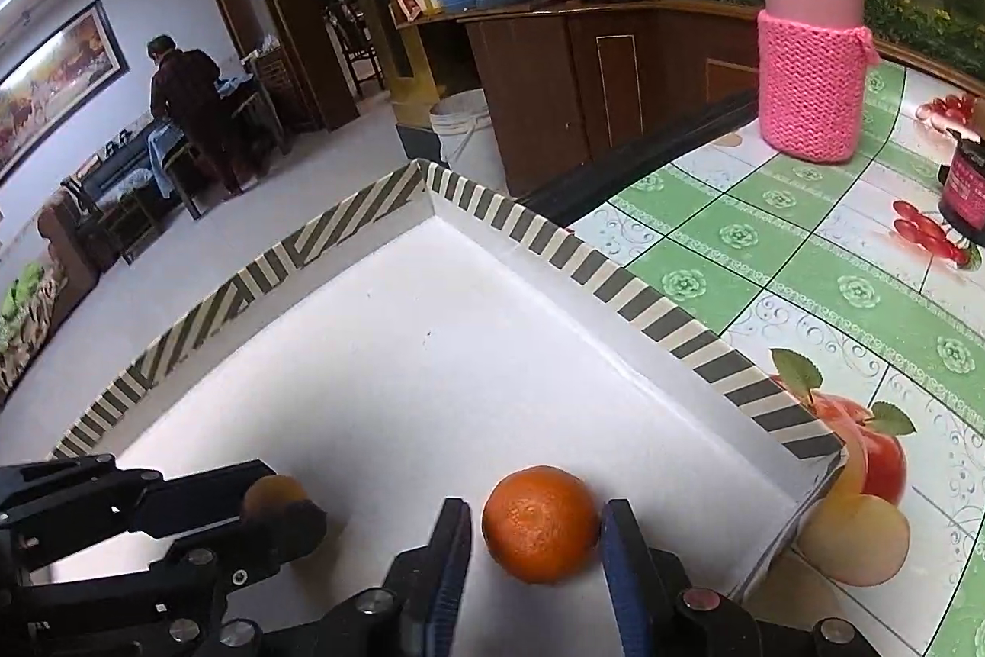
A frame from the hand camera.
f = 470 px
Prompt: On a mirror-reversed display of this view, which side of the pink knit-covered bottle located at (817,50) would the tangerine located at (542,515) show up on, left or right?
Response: right

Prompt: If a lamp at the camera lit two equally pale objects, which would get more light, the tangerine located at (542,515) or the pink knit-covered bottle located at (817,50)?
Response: the tangerine

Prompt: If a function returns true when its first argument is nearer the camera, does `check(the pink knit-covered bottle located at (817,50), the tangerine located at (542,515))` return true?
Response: no

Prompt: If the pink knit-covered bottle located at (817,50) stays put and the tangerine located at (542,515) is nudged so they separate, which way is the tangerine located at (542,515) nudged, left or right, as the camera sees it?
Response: left

